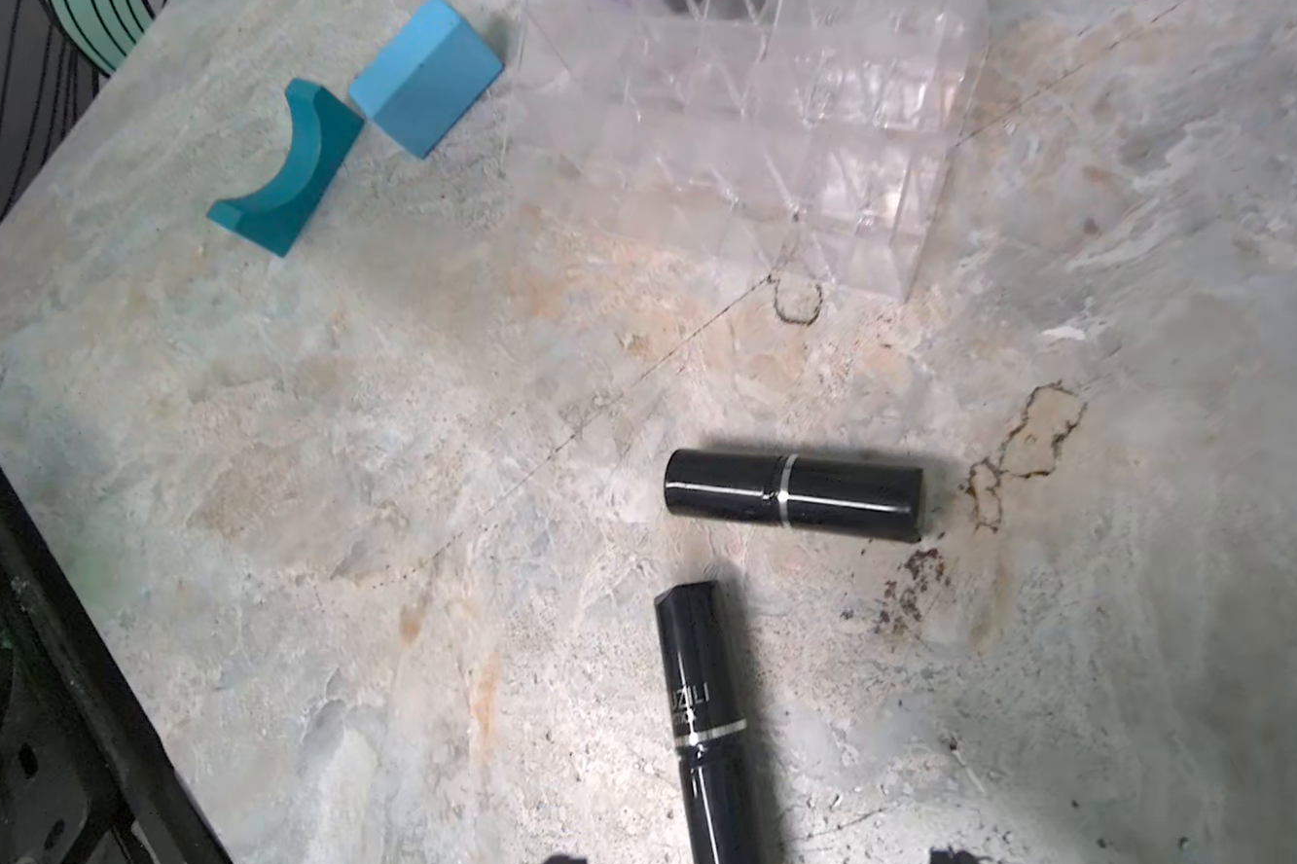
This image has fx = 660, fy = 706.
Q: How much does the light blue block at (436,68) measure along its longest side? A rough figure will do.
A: It's about 0.05 metres long.
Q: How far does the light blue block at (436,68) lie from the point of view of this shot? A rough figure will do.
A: About 0.25 metres from the camera.
